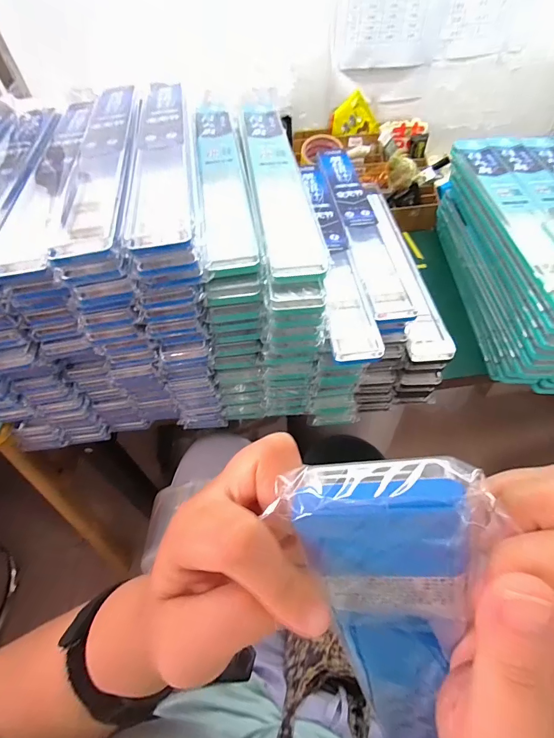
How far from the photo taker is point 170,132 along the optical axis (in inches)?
17.52

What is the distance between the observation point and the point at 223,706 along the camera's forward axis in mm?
336

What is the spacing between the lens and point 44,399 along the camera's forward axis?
480 millimetres

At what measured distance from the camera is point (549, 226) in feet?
1.721

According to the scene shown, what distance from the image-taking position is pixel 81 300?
0.344m

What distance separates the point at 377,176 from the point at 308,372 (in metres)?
0.574

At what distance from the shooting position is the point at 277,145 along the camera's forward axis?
0.518m

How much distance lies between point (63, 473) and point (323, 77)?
1.014 meters

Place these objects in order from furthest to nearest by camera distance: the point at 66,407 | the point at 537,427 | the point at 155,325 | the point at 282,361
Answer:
1. the point at 537,427
2. the point at 66,407
3. the point at 282,361
4. the point at 155,325

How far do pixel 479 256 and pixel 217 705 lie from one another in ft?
2.222

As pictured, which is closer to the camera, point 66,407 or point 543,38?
point 66,407

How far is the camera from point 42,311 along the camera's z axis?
1.251 feet

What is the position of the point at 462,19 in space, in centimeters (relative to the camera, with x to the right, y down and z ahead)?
(35.5, -66.8, 71.3)

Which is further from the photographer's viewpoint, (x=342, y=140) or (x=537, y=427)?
(x=537, y=427)

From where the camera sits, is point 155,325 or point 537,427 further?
point 537,427

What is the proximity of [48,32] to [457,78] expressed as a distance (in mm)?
772

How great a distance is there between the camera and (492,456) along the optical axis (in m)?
1.252

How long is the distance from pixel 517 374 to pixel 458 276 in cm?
25.7

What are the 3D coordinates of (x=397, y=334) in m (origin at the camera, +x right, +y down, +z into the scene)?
(0.154, -0.044, 0.475)

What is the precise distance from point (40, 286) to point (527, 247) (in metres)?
0.577

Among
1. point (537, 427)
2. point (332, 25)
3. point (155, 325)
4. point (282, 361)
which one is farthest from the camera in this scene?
point (537, 427)

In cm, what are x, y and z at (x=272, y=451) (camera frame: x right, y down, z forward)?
(-0.2, 3.0, 13.4)

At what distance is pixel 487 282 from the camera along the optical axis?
0.581m
